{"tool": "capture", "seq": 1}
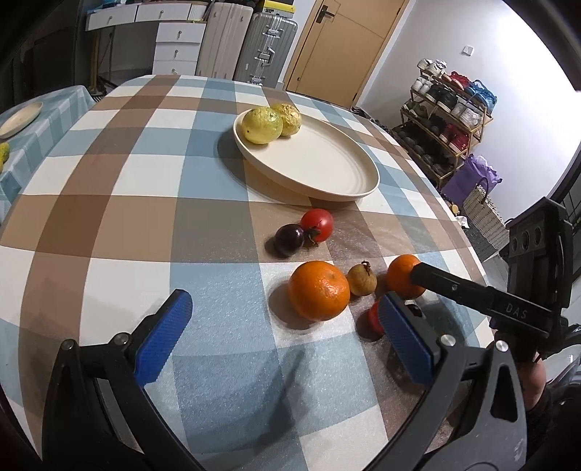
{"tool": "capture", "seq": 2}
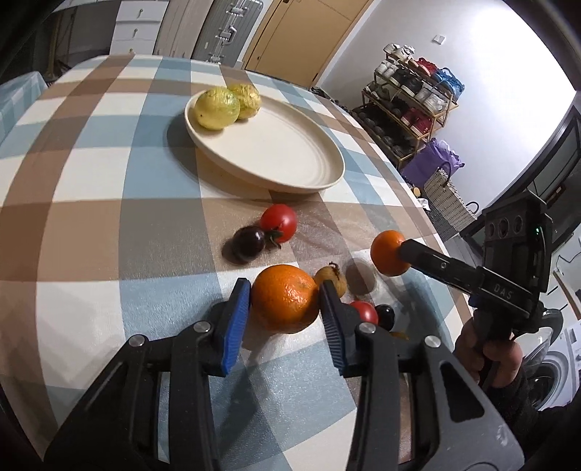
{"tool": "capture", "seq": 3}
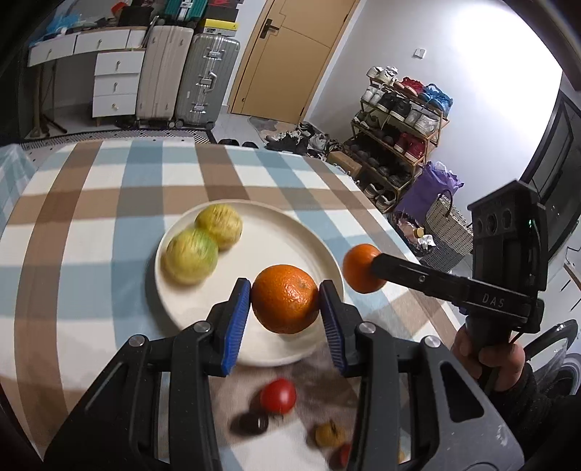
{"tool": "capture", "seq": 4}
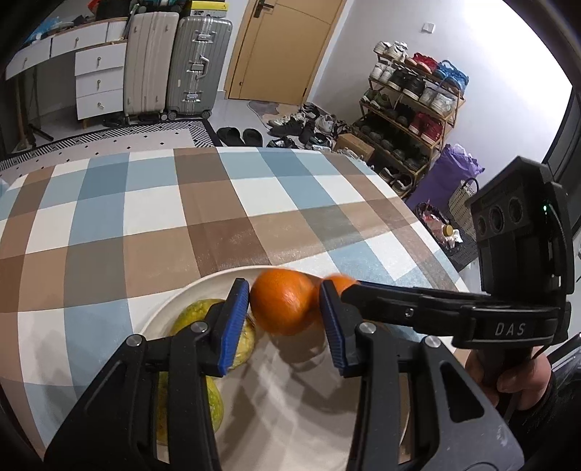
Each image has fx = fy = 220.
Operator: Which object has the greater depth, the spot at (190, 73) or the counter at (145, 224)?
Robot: spot at (190, 73)
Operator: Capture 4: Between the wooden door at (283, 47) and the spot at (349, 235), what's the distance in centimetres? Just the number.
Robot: 221.4
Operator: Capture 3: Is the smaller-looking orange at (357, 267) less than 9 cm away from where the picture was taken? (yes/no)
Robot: No
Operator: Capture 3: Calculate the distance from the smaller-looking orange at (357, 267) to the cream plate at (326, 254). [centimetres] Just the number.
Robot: 8.3
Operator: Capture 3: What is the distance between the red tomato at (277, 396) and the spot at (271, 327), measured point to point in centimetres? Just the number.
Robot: 7.7
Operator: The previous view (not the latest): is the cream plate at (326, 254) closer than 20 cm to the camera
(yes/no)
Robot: No
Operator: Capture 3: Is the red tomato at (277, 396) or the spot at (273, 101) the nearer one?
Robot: red tomato at (277, 396)
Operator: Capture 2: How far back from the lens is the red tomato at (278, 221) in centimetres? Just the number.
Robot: 16.3
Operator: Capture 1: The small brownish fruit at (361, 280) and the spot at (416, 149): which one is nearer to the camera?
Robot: small brownish fruit at (361, 280)
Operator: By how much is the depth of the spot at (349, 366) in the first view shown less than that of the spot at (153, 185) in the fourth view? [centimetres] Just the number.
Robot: 9.2
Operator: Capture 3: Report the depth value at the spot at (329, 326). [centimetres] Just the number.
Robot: 9.5
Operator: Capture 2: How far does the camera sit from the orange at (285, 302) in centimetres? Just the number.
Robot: 11.2
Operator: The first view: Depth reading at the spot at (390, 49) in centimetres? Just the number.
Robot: 174.9
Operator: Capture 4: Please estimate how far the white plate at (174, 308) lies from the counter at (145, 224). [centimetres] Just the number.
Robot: 10.5
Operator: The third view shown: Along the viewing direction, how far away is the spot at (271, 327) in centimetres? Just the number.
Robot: 11.3
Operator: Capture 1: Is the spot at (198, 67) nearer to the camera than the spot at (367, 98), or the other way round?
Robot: spot at (198, 67)
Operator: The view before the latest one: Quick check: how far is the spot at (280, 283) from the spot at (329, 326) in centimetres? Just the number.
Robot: 3.5
